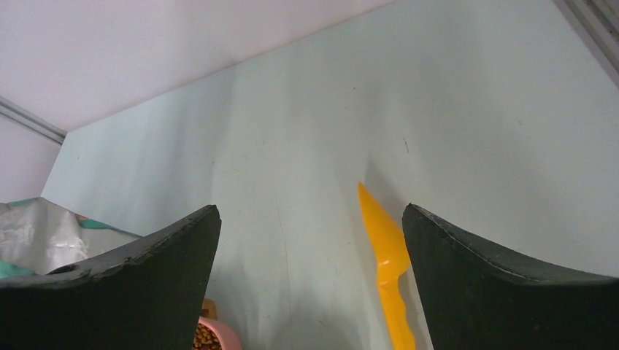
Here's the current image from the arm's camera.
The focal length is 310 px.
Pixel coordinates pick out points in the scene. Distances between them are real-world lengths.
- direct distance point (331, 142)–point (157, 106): 480mm.
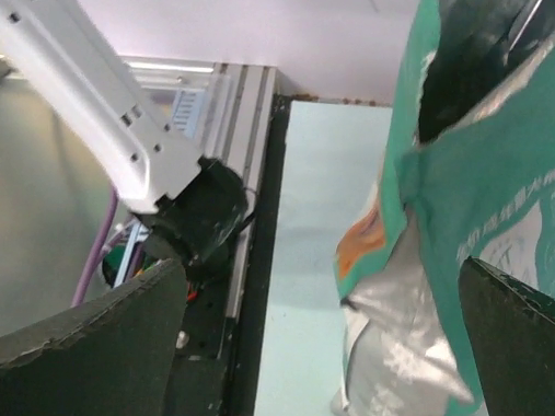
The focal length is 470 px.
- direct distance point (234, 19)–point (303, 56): 104mm.
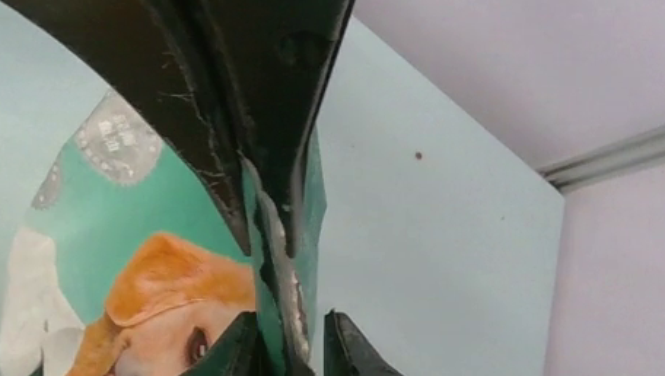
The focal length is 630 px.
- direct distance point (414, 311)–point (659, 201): 340mm.
